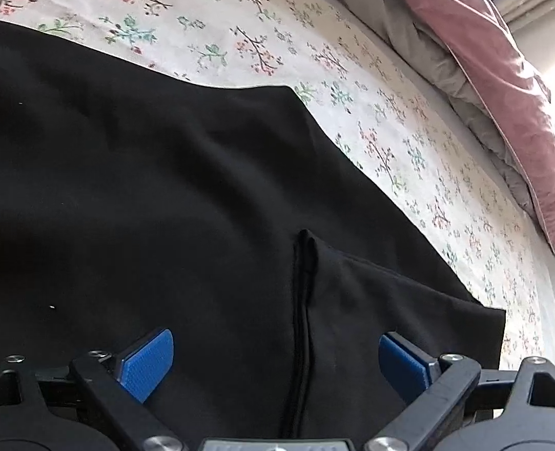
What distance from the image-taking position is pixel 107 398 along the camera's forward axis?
0.234 feet

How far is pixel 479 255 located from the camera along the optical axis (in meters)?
0.468

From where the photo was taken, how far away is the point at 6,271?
111 millimetres

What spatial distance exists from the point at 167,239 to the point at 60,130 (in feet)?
0.238

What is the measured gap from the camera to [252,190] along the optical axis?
8.38 inches

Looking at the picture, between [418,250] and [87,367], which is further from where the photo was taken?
[418,250]

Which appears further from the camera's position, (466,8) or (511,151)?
(511,151)

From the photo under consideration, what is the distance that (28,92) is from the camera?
0.143 m

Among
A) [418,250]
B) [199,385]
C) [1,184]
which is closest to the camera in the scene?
[1,184]

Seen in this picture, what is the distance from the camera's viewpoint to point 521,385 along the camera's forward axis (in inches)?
2.88

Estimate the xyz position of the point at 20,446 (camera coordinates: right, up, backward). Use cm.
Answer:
(-4.7, -3.9, -4.9)

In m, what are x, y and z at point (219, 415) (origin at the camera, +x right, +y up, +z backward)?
(-0.026, -0.082, -0.149)

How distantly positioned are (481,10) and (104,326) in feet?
2.335

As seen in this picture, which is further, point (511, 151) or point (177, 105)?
point (511, 151)

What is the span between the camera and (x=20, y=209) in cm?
11.8

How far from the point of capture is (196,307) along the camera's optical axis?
0.544 feet

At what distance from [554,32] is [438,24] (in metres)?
1.829

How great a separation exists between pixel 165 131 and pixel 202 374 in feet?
0.397

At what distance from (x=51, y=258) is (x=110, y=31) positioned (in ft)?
0.579

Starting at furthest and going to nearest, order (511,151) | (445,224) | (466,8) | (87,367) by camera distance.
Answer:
1. (511,151)
2. (466,8)
3. (445,224)
4. (87,367)

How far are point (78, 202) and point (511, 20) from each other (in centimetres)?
243.9

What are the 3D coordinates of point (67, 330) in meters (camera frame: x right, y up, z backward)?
(-0.076, -0.037, -0.120)

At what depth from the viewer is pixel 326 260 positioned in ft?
0.692
